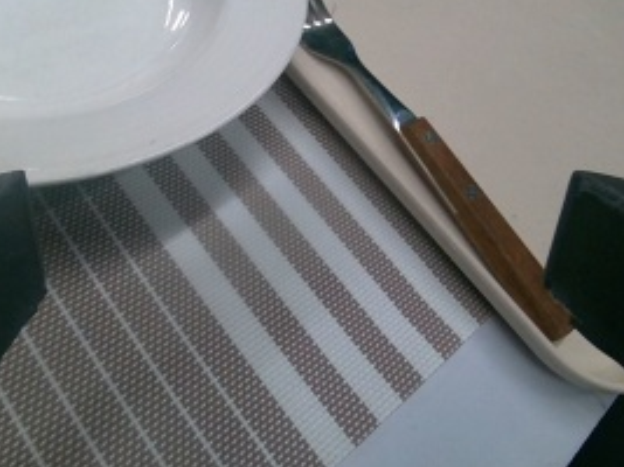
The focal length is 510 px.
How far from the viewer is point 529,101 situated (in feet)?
0.848

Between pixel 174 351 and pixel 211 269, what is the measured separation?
0.100ft

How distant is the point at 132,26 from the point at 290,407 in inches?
6.18

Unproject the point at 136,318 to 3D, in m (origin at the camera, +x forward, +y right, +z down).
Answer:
(0.154, -0.055, 0.027)

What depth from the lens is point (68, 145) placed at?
139 mm

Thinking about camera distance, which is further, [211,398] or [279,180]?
[279,180]

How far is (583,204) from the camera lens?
84 millimetres

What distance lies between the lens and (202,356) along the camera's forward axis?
0.156m

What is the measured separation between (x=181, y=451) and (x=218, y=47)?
135 mm

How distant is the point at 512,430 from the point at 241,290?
104 mm

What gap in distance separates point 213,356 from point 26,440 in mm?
56

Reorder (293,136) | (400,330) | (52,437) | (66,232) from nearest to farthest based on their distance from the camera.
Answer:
(52,437) → (66,232) → (400,330) → (293,136)

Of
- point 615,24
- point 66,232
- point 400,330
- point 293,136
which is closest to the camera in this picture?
point 66,232

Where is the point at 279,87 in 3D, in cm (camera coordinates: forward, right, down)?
(21.8, -1.5, -6.3)

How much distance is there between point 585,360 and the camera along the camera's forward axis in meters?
0.193

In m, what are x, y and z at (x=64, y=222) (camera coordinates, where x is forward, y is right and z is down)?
(0.160, -0.082, -0.004)

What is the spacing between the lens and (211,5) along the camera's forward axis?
0.199 m

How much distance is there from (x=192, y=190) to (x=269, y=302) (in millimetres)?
50

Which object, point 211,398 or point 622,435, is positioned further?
point 622,435

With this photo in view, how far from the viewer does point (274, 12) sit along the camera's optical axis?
7.49 inches

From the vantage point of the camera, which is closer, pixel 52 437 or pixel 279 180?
pixel 52 437

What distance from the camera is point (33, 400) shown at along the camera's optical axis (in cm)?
13.5

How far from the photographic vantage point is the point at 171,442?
0.464ft
